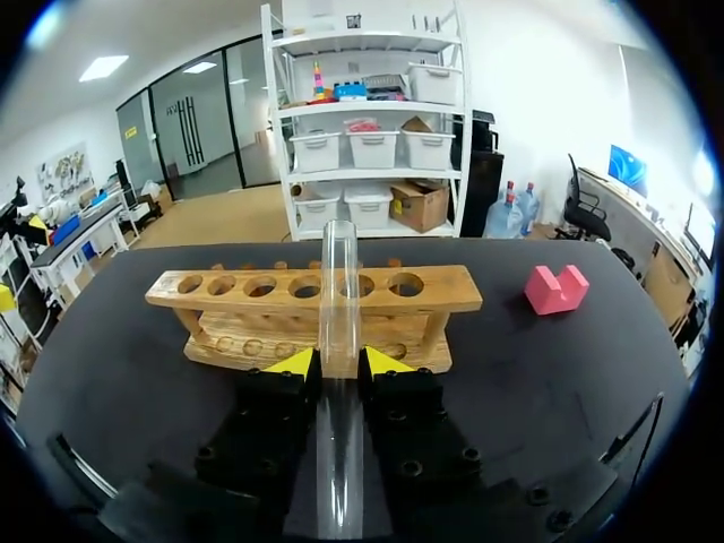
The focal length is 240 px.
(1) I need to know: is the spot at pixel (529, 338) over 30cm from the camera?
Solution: No
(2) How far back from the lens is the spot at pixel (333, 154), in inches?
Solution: 51.7in
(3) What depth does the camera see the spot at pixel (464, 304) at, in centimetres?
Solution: 12.4cm
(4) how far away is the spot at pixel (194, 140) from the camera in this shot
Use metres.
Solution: 2.767m
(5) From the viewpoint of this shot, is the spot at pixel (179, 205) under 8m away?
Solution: Yes
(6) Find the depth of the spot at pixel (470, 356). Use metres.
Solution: 0.180m
